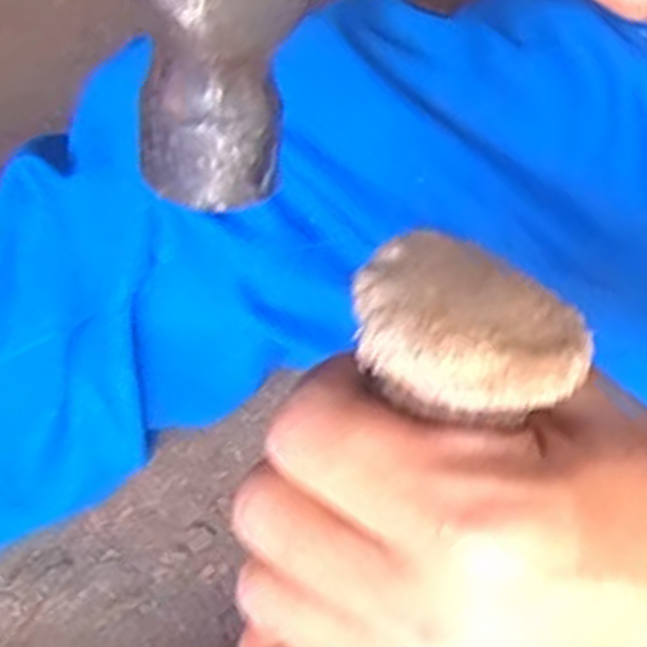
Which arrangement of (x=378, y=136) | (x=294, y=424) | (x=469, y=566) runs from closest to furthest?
(x=469, y=566) < (x=294, y=424) < (x=378, y=136)

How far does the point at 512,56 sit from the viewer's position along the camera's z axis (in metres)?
0.352

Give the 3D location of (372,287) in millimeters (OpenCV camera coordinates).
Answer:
(9, -7, 195)

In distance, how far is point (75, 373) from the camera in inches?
15.42

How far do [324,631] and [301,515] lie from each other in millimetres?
28

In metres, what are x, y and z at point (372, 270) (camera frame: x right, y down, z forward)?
(0.010, -0.010, 0.198)

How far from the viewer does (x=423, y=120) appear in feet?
1.170

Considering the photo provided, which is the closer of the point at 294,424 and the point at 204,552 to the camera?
the point at 294,424

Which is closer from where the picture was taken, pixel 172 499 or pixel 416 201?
pixel 416 201

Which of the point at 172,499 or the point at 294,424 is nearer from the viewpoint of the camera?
the point at 294,424

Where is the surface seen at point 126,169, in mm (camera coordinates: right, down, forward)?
(-68, -54, 369)

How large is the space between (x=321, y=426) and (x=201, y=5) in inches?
3.28

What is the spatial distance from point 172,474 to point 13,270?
0.497 ft

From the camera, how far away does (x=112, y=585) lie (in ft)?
1.579

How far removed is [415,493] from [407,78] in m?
0.199

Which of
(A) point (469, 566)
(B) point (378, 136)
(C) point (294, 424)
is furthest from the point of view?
(B) point (378, 136)

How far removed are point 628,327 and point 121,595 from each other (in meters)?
0.259

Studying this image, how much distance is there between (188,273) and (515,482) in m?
0.210

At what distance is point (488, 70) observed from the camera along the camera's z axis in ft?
1.159

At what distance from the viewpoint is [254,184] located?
22.3 centimetres

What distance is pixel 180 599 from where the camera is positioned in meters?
0.472

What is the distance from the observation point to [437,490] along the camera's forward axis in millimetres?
189

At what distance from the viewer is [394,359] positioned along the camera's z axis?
7.36 inches
